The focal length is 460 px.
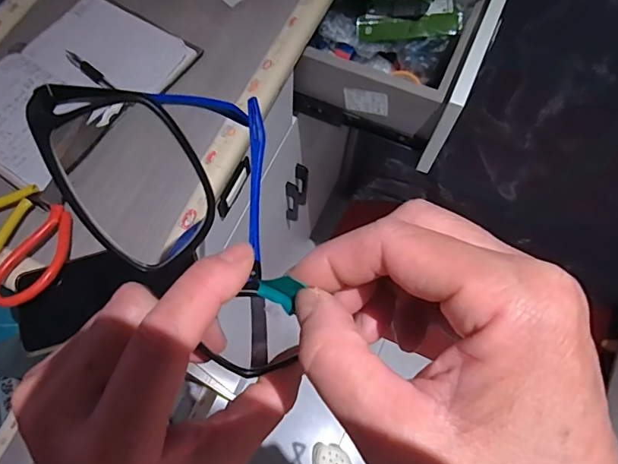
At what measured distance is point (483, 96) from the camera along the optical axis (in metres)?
1.199

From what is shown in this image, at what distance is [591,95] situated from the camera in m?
1.087

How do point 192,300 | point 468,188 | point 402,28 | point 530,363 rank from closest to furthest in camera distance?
point 530,363 < point 192,300 < point 402,28 < point 468,188

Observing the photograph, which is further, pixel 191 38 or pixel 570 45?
pixel 570 45

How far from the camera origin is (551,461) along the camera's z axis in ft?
0.386

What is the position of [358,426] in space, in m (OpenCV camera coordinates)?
(0.013, 0.054, 0.127)

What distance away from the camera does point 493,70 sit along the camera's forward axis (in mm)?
1164

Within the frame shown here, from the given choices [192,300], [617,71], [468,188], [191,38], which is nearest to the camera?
[192,300]

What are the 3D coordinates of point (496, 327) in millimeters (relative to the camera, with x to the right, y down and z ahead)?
(47, 24, 121)

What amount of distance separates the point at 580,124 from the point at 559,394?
1.166 meters

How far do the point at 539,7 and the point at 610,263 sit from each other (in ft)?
2.398

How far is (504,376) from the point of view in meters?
0.120

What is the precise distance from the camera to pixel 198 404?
901mm

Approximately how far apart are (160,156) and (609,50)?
100.1 cm

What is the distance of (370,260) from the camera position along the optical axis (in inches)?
5.72

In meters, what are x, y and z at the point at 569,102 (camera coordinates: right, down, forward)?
(0.584, -0.293, 1.122)

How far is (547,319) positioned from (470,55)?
543 millimetres

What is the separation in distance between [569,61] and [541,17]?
11.7 cm

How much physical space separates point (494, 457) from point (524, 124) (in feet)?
4.002

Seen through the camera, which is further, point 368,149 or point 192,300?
point 368,149

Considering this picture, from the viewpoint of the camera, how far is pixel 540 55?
1113mm

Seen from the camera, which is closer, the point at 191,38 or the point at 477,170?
the point at 191,38

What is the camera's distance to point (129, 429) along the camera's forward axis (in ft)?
0.432
